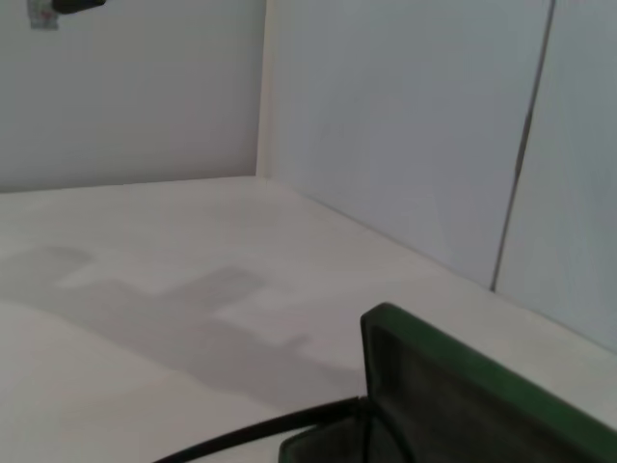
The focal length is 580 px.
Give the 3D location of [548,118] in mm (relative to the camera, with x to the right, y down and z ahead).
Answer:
(176, -87, 444)

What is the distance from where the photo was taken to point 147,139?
70.7cm

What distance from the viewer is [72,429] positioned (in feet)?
0.997

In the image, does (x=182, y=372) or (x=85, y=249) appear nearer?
(x=182, y=372)

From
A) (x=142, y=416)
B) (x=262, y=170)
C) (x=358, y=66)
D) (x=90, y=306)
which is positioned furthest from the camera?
(x=262, y=170)

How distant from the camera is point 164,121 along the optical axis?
0.712 metres

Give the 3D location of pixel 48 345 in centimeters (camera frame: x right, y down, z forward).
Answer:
(-16.8, 7.1, 37.2)

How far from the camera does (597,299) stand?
0.438 metres

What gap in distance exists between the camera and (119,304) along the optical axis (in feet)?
1.407

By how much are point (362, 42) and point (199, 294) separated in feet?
1.038

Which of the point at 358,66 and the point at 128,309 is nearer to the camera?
the point at 128,309

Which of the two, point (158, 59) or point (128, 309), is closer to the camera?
point (128, 309)

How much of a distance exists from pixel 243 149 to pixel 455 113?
1.157 feet

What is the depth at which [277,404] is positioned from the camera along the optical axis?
1.108ft

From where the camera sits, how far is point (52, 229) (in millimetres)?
552

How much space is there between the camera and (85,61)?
2.090 feet

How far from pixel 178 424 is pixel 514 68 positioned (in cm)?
35.6

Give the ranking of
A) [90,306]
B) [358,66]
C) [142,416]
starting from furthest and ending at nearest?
[358,66] → [90,306] → [142,416]

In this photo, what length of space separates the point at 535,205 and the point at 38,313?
37.8cm

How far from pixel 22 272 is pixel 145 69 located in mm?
306

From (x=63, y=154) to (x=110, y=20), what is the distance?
155mm

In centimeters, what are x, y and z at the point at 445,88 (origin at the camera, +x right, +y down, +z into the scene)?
(11.6, -12.8, 51.9)

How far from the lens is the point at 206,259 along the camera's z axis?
519 mm
